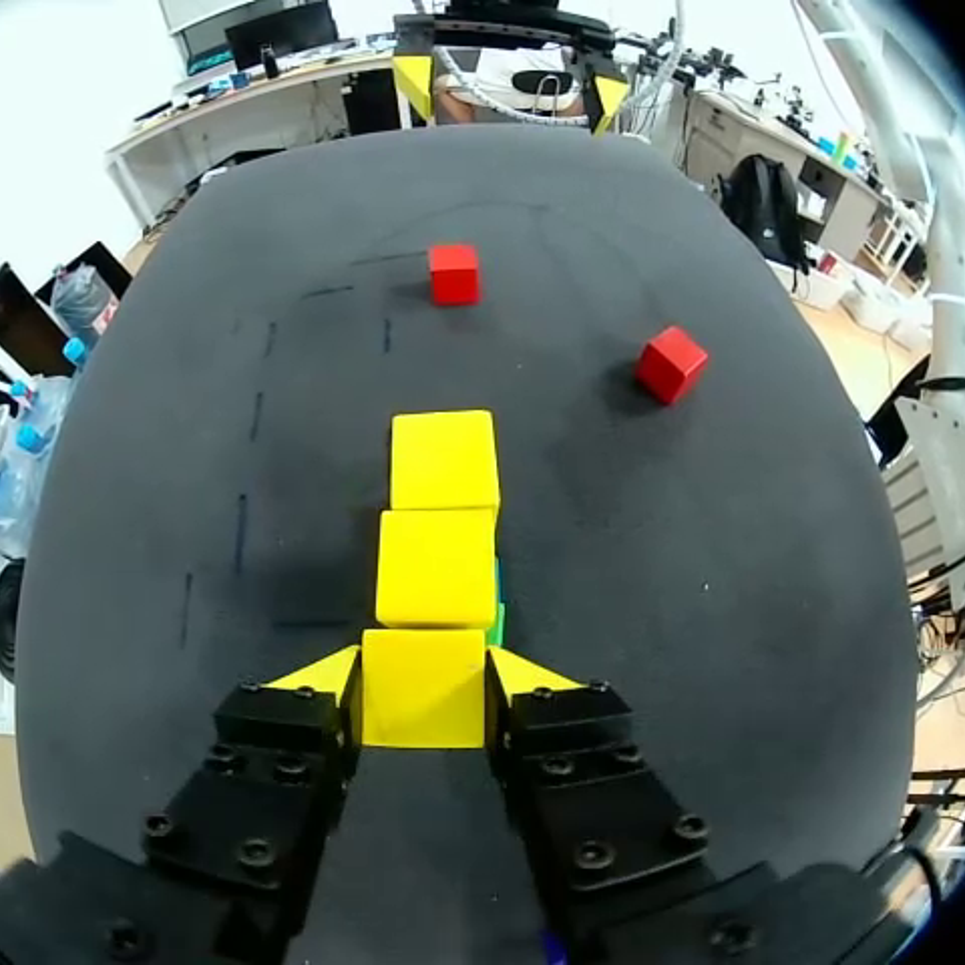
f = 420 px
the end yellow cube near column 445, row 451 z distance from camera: 12.2 centimeters
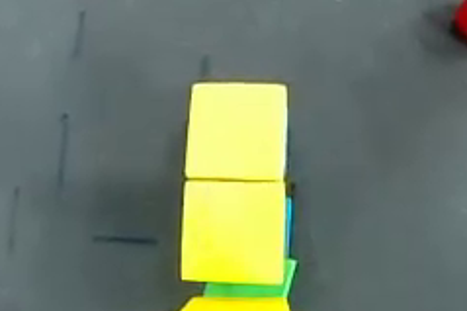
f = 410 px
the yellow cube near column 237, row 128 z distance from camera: 12.6 centimeters
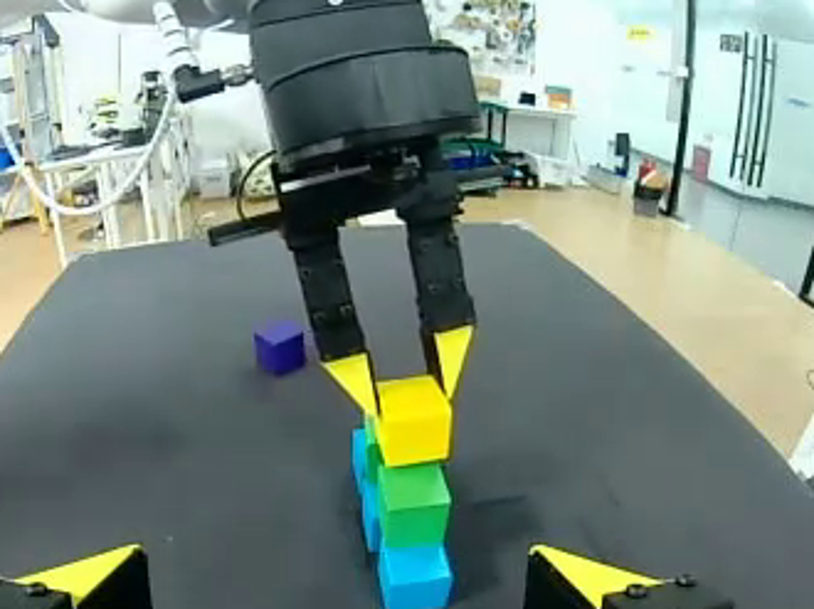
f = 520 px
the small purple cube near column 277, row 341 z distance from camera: 40.7 centimeters
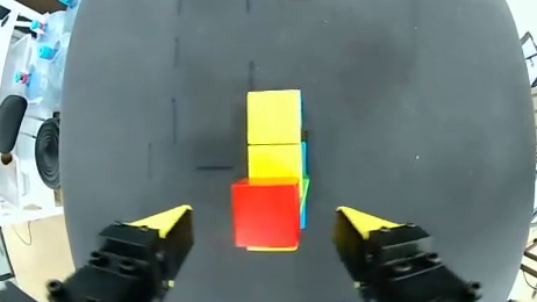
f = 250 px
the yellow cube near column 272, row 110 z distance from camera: 13.8 centimeters
